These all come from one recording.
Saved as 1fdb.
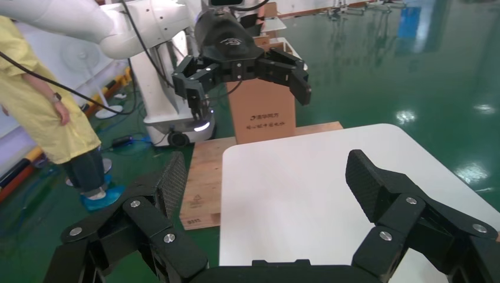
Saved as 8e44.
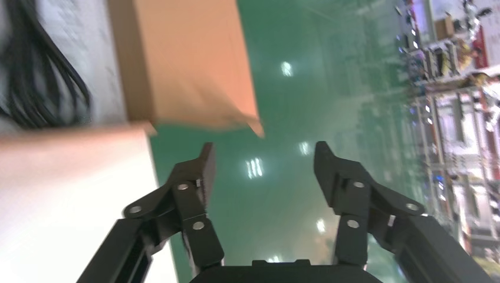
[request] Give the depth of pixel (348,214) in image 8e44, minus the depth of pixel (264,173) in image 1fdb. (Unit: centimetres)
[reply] -49.1 centimetres
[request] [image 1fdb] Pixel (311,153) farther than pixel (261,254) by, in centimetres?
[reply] about 22.1 centimetres
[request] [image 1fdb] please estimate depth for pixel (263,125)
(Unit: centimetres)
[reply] about 113.9 centimetres
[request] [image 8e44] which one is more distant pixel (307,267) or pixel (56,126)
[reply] pixel (56,126)
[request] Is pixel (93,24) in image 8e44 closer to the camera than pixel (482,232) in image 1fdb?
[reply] no
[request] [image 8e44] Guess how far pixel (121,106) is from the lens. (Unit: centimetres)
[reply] about 21.8 centimetres
